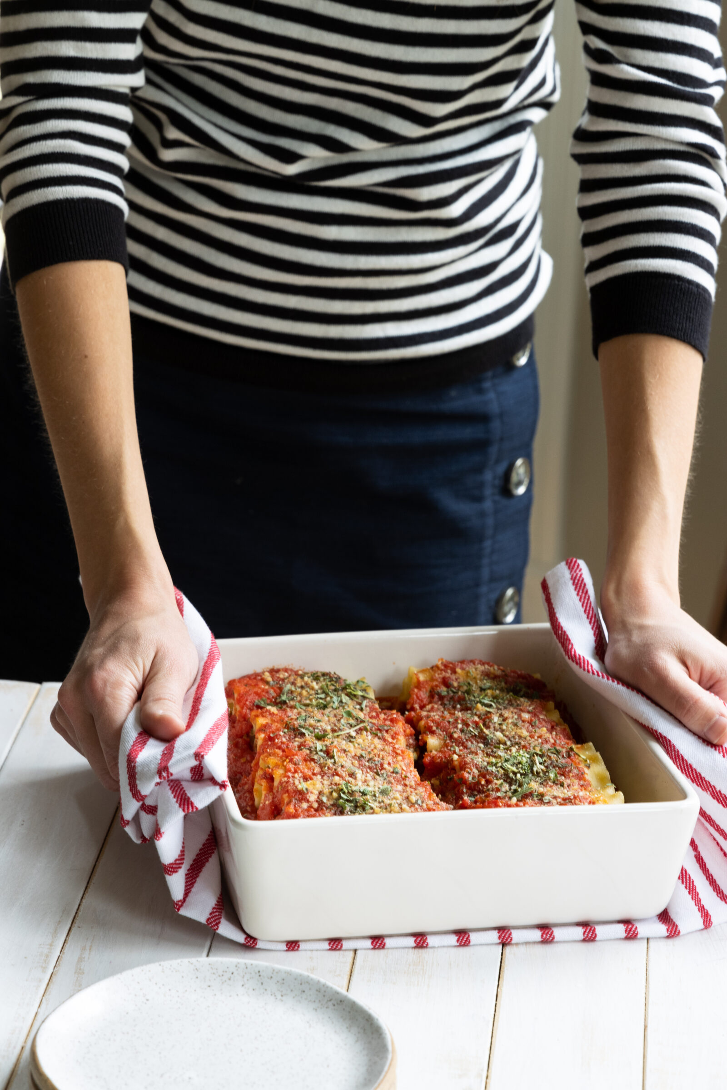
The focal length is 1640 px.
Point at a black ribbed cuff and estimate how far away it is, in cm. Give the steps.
Position in the image: (651, 309)
Edge pixels: (591, 304), (711, 313)
Size in the image = sqrt((711 - 591)**2 + (313 - 304)**2) = 120 px
Physical size ~ 8.4 cm
Depth = focal length * physical size / size in the image = 1640 * 8.4 / 120 = 114.8 cm
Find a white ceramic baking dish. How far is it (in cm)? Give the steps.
Position in the image: (468, 840)
Edge pixels: (216, 821), (697, 815)
Size in the image = sqrt((697 - 216)**2 + (821 - 815)**2) = 481 px
Physical size ~ 25.3 cm
Depth = focal length * physical size / size in the image = 1640 * 25.3 / 481 = 86.3 cm
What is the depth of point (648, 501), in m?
1.082
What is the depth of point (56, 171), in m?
1.029
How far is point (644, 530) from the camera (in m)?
1.069
